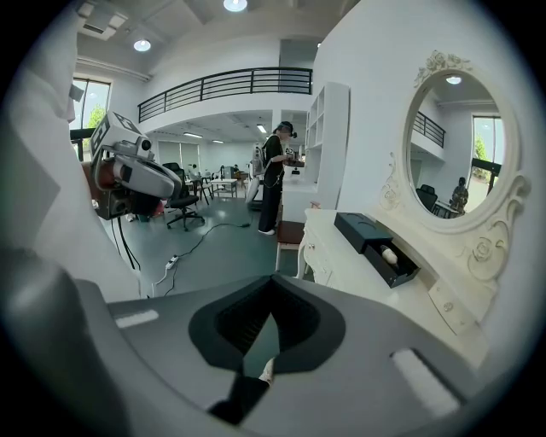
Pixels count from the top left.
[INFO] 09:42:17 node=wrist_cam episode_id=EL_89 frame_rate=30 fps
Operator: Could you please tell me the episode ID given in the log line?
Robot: EL_89
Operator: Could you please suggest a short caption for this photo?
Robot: Gripper view of a bright, high-ceilinged workspace
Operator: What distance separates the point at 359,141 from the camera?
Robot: Measured from the camera, the point at 359,141 is 0.93m away.
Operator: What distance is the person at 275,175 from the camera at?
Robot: The distance from the camera to the person at 275,175 is 1.78m.
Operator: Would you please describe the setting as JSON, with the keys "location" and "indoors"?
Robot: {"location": "open-plan office or workshop", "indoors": true}
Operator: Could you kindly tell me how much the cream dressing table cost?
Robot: I'm afraid the photo can't show what the dressing table cost.
